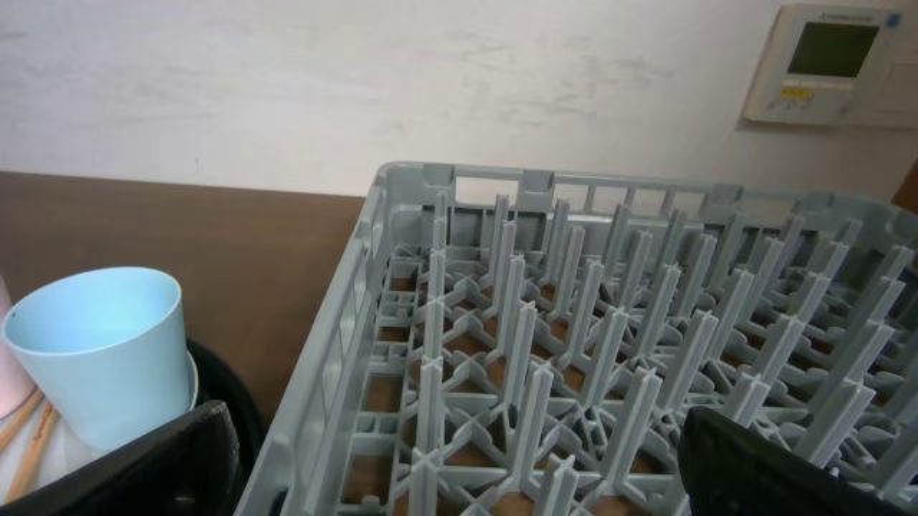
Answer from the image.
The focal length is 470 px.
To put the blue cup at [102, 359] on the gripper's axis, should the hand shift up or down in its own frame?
down
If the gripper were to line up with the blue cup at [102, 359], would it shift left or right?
left
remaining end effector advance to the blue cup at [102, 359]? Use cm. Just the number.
10.0
